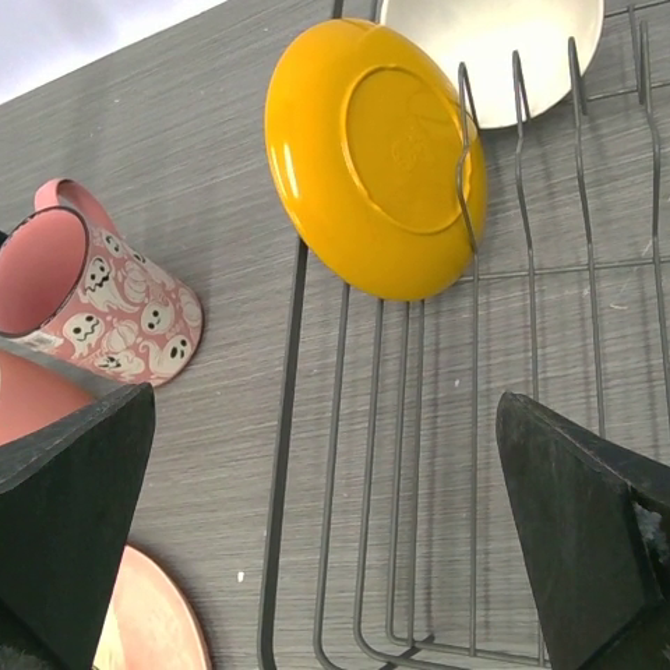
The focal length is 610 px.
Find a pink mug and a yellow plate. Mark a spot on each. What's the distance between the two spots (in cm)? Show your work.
Pink mug: pixel (84, 300), depth ≈ 34.3 cm
Yellow plate: pixel (360, 110), depth ≈ 28.7 cm
Offset across the image ≈ 17.8 cm
Depth offset = 34.3 − 28.7 = 5.6 cm
Distance = √(offset across the image² + depth offset²) = √(17.8² + 5.6²) = 18.7 cm
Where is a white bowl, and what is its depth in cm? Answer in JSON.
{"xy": [471, 34], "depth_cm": 36.5}
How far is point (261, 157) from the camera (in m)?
0.478
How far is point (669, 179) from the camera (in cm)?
33.6
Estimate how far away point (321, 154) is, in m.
0.273
